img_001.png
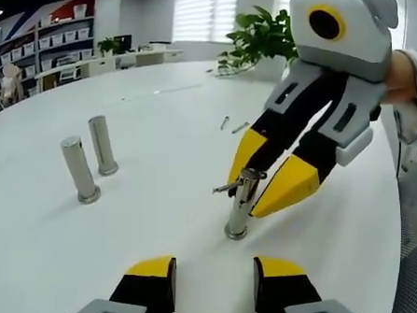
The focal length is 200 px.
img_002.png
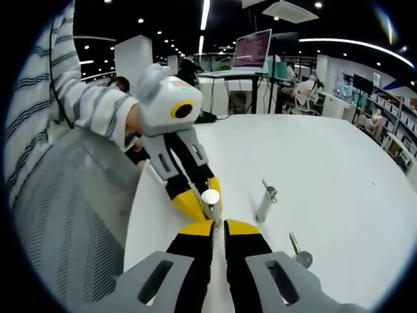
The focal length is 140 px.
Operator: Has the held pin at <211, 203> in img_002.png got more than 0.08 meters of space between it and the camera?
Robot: yep
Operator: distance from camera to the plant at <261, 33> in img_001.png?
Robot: 0.70 meters
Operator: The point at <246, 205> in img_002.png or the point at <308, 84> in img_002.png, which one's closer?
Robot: the point at <246, 205> in img_002.png
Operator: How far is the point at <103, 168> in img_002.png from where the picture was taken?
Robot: 0.18 meters
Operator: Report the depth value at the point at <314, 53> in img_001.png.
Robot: 0.12 meters
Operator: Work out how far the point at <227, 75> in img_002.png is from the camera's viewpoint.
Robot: 0.48 meters
